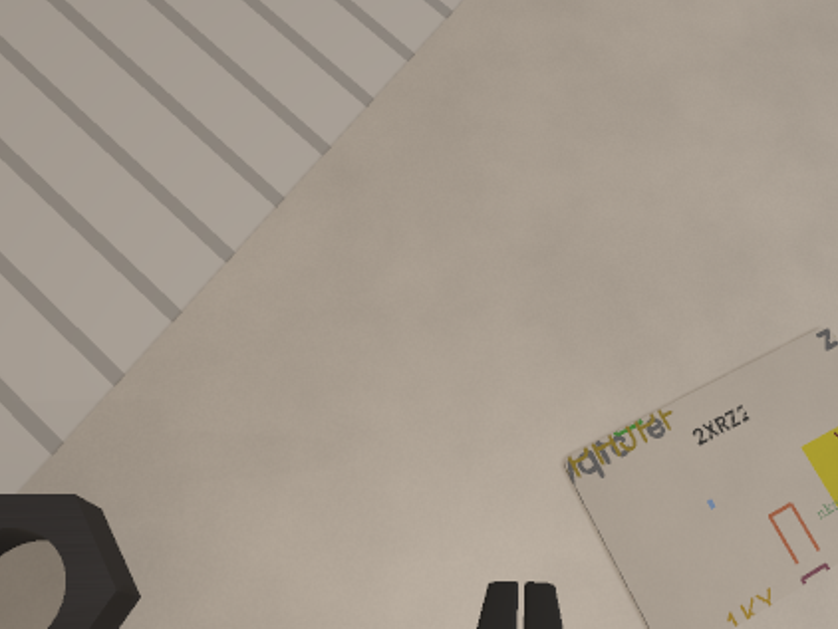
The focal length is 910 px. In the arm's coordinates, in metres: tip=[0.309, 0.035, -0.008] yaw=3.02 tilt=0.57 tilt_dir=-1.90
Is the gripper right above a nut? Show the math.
Nut: pixel (4, 528)
Going straight down, the gripper lands at: (486, 613)
Error right in the image ≈ -0.100 m
Error up in the image ≈ 0.012 m
Image right, in the arm's axes = (cos(yaw), sin(yaw)) = (cos(3.02), sin(3.02)) = (-0.993, 0.121)
Image up, in the arm's axes = (-sin(yaw), cos(yaw)) = (-0.121, -0.993)
Move = error right × image right + error up × image up = -0.100 × (-0.993, 0.121) + 0.012 × (-0.121, -0.993) = (0.098, -0.024) m
Goal = tip + move = (0.309, 0.035) + (0.098, -0.024) = (0.407, 0.011) m
Length of the move = √(0.098² + (-0.024)²) = 0.101 m
Lined up (within 0.02 m)? 0.101 ≥ 0.02, so no
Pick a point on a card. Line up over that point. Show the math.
Card: pixel (749, 487)
Going straight down, the gripper lands at: (486, 613)
Error right in the image ≈ 0.066 m
Error up in the image ≈ 0.032 m
Image right, in the arm's axes = (cos(yaw), sin(yaw)) = (cos(3.02), sin(3.02)) = (-0.993, 0.121)
Image up, in the arm's axes = (-sin(yaw), cos(yaw)) = (-0.121, -0.993)
Move = error right × image right + error up × image up = 0.066 × (-0.993, 0.121) + 0.032 × (-0.121, -0.993) = (-0.069, -0.024) m
Goal = tip + move = (0.309, 0.035) + (-0.069, -0.024) = (0.240, 0.011) m
Length of the move = √((-0.069)² + (-0.024)²) = 0.073 m
Lined up to begin with (within 0.02 m)? 0.073 ≥ 0.02, so no
